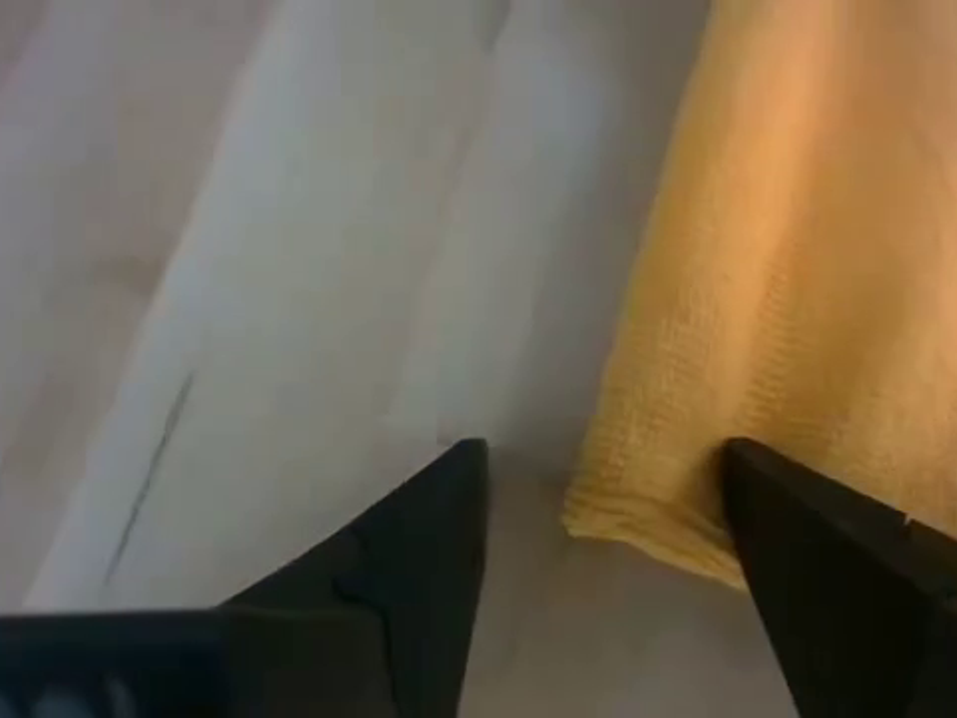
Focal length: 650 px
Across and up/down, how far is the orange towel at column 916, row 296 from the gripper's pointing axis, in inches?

Shift 2.1 in to the right and 1.0 in up.

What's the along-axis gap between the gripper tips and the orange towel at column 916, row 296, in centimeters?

About 1.8 cm.

